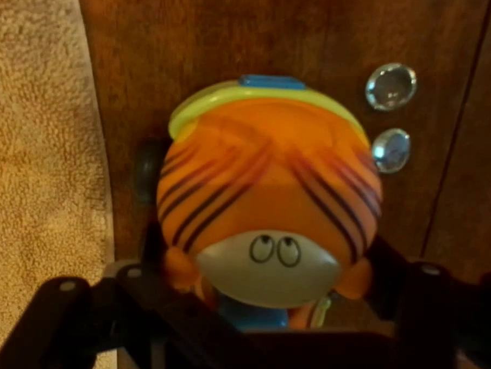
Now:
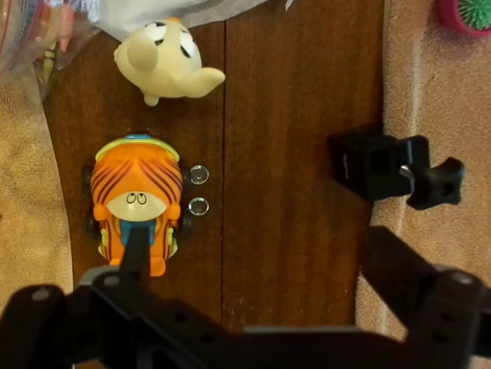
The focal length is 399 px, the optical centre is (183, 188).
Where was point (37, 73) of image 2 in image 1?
out of view
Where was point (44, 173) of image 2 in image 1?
[53, 48]
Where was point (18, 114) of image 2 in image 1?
out of view
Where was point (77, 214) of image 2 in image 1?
[128, 151]
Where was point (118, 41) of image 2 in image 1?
out of view
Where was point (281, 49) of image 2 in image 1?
out of view
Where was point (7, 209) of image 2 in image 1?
out of view
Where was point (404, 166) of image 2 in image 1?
out of view
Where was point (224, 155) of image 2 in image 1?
[490, 18]
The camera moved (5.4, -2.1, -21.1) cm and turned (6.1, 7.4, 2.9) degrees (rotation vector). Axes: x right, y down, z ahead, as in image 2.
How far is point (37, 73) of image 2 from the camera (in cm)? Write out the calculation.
In image 1: out of view, so can't triangulate
Estimated depth ≈ 33.3 cm
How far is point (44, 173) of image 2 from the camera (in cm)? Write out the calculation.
In image 1: (53, 48)
Lens distortion: small
With the camera's turn undone = (53, 48) rotated by (-6.1, -7.4, -2.9) degrees = (-8, 96)
Parallax in y = 96 − 173 = -77 px
Pixels from centre = 96 − 188 = -92 px
Depth = (focal length × move down − pixels from centre × move ahead) / parallax = (399 × (-2.1) − (-92) × (-21.1)) / (-77) = (-837.9 − 1941.2) / (-77) = -2779.1 / (-77) = 36.1 cm
